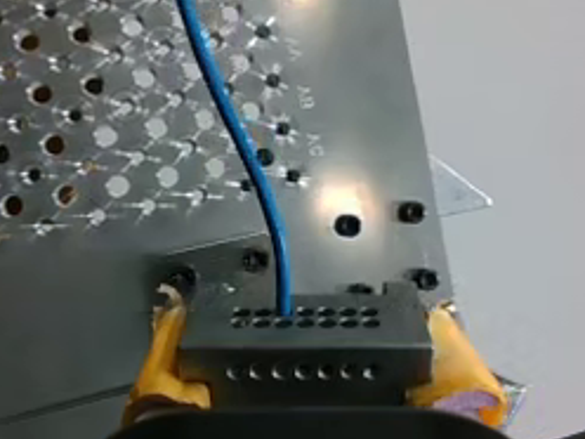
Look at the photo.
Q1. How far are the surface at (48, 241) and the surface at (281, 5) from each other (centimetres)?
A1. 13.3 centimetres

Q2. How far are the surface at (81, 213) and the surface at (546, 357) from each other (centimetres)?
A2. 24.1 centimetres

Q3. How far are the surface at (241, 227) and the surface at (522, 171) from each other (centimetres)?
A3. 15.1 centimetres

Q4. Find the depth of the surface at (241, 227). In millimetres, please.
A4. 290 millimetres

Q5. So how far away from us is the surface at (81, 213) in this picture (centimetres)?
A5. 27.6 centimetres

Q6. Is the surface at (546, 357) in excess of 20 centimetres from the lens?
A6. yep

